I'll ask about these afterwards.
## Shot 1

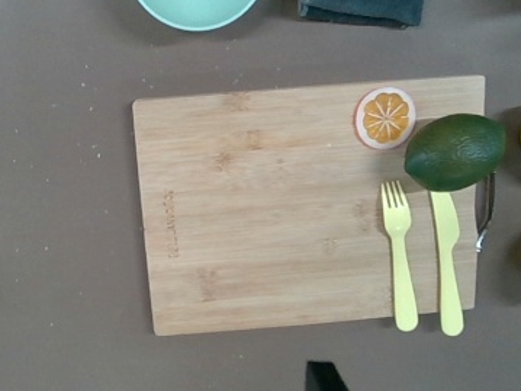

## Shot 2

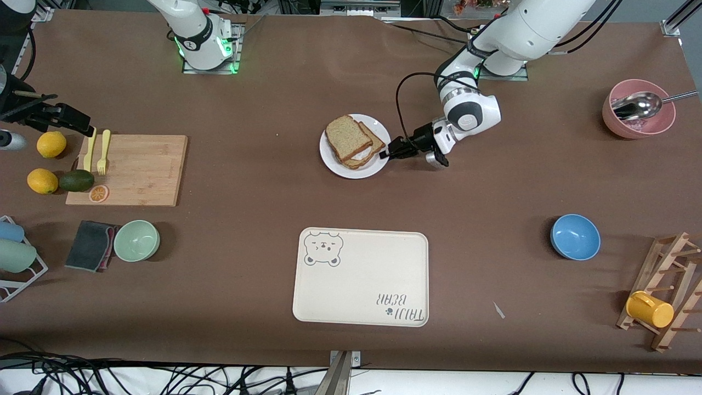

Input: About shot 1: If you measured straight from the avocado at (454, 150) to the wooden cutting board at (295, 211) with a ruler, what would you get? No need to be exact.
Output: Approximately 6 inches.
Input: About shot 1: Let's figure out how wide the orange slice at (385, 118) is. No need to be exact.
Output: Approximately 2 inches.
